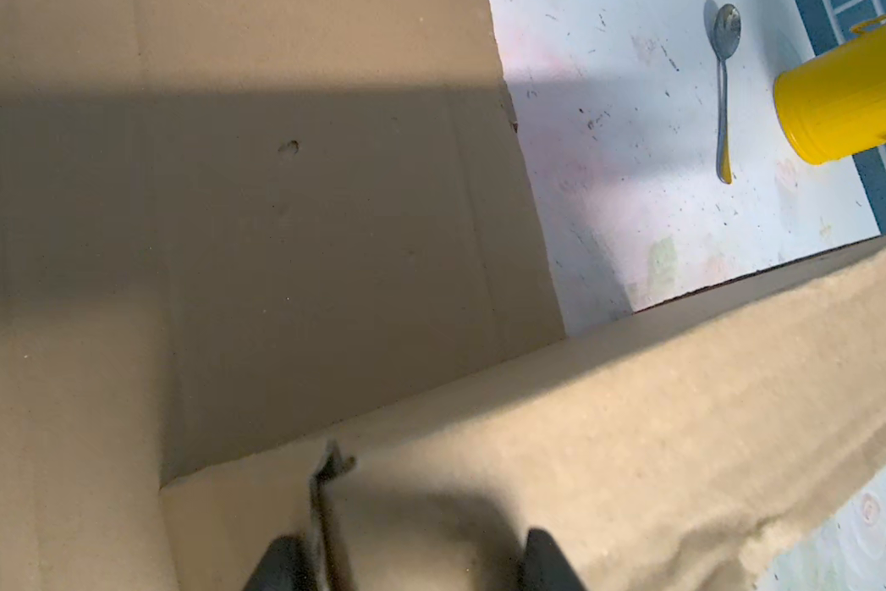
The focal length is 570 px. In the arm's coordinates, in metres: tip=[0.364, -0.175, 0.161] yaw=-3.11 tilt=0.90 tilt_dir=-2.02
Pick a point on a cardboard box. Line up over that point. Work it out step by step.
Cardboard box: pixel (75, 201)
Spot straight below the gripper: (400, 560)
Offset right in the image ≈ -0.056 m
Offset up in the image ≈ 0.097 m
Image right, in the arm's axes = (cos(yaw), sin(yaw)) = (cos(-3.11), sin(-3.11)) = (-1.000, -0.032)
Image up, in the arm's axes = (-sin(yaw), cos(yaw)) = (0.032, -1.000)
Move = offset right × image right + offset up × image up = -0.056 × (-1.000, -0.032) + 0.097 × (0.032, -1.000) = (0.059, -0.095) m
Target = tip + move = (0.364, -0.175) + (0.059, -0.095) = (0.423, -0.270) m
Length of the move = √(0.059² + (-0.095)²) = 0.112 m
Lined up before moving (within 0.02 m)? 0.112 ≥ 0.02, so no
